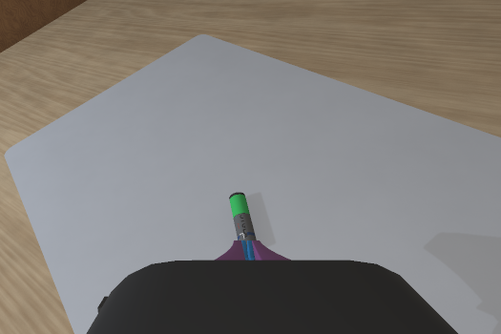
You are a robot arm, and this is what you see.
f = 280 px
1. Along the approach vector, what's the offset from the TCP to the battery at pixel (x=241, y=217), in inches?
3.5
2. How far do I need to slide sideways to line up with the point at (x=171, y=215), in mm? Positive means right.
-60
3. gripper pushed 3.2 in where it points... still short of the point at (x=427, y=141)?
Yes
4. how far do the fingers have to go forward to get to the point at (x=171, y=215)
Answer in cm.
11.9
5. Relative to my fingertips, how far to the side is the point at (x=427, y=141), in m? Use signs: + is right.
0.170
